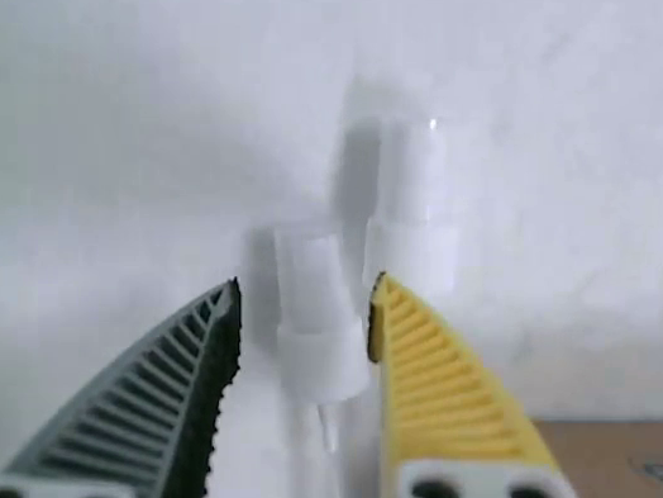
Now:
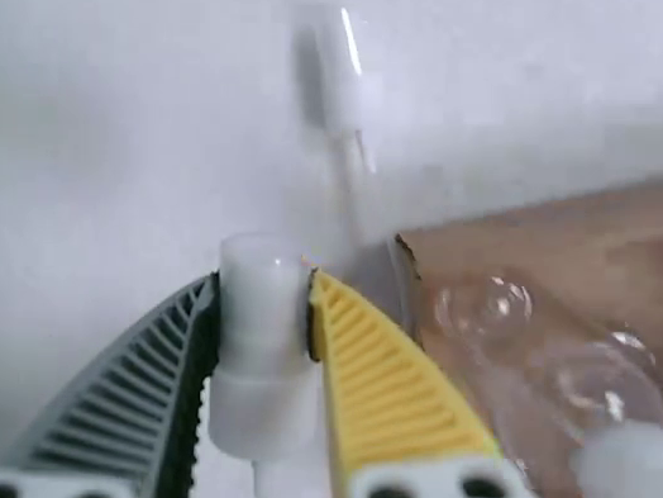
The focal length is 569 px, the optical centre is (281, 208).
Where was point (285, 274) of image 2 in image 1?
moved
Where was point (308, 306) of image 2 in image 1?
moved
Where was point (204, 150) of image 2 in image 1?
[258, 226]
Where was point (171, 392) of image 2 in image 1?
on the gripper
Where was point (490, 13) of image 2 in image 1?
out of view
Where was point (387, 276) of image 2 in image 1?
hidden
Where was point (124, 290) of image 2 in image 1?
hidden
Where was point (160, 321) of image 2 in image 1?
on the gripper
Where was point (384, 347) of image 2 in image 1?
on the gripper
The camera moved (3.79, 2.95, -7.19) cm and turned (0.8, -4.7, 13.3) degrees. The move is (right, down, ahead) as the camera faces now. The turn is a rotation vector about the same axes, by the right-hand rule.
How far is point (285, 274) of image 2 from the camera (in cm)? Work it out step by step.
In image 1: it moved, so can't triangulate
Estimated depth ≈ 12.2 cm
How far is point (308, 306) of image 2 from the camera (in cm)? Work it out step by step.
In image 1: it moved, so can't triangulate
Estimated depth ≈ 12.8 cm
